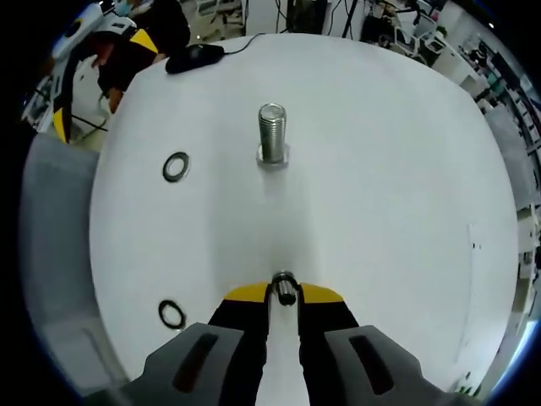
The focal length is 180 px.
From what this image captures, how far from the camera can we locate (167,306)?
134mm

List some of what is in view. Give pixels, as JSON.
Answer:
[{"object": "small bolt", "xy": [285, 287]}]

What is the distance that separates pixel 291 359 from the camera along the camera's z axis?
124 millimetres

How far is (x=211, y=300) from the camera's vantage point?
13.8 cm

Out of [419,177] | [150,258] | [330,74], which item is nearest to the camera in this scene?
[150,258]

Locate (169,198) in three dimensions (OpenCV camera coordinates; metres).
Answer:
(-0.108, -0.008, 0.159)

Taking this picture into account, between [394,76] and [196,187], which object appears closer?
[196,187]

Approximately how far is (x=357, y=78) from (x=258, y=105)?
169 mm

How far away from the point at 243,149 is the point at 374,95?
209 mm

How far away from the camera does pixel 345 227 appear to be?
15.5cm

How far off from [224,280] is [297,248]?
0.228 feet

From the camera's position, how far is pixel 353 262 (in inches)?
5.79

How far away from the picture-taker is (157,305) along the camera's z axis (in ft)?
0.44

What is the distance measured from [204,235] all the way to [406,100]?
13.86 inches

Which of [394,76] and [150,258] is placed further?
[394,76]

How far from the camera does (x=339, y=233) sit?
0.503ft

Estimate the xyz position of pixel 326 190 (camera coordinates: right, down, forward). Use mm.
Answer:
(47, -14, 162)

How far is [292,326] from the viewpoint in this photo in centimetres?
13.3
